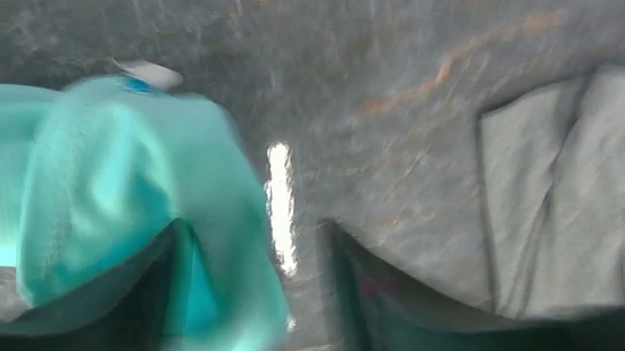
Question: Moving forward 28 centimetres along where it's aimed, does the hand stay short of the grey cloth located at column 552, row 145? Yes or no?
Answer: No.

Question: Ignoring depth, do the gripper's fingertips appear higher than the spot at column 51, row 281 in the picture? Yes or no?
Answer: Yes.

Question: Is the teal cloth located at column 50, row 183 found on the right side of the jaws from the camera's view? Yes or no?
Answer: No.

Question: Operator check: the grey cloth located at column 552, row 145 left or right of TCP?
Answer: Right.

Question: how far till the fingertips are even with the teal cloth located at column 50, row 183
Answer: 13 millimetres.

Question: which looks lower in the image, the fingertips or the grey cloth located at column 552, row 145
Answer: The fingertips.

